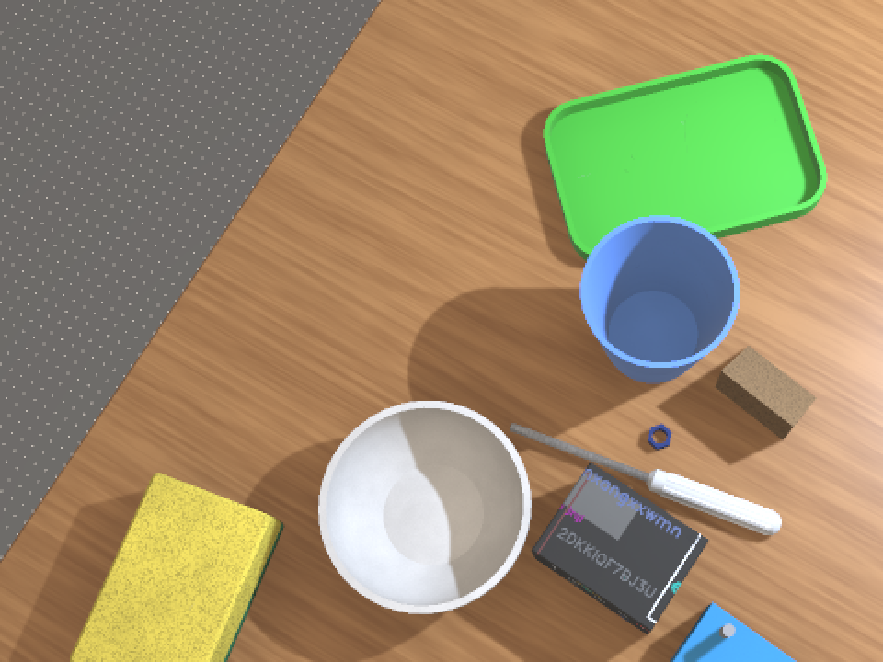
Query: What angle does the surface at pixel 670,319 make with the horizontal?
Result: 0 deg
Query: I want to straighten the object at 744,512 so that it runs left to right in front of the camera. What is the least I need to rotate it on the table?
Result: 22 deg
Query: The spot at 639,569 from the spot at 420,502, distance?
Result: 138mm
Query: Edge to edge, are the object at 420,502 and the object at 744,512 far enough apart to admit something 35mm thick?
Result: no
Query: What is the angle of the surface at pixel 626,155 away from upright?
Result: 90 deg
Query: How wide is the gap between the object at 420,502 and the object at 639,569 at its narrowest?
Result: 6mm
